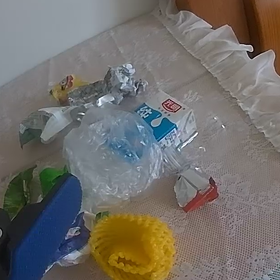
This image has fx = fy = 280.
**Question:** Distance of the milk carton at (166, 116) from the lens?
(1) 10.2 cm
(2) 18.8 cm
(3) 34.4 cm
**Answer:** 3

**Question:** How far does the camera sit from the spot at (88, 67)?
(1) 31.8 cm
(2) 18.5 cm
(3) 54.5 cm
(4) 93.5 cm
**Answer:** 3

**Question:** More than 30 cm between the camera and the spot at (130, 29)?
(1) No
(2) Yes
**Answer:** 2

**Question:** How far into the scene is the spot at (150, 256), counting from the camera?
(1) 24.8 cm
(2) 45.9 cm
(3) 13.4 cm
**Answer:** 1

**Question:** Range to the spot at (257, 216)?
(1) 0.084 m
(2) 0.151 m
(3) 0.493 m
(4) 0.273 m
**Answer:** 4

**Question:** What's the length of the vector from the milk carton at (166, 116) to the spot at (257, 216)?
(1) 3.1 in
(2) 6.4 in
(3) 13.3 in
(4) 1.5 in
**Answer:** 2

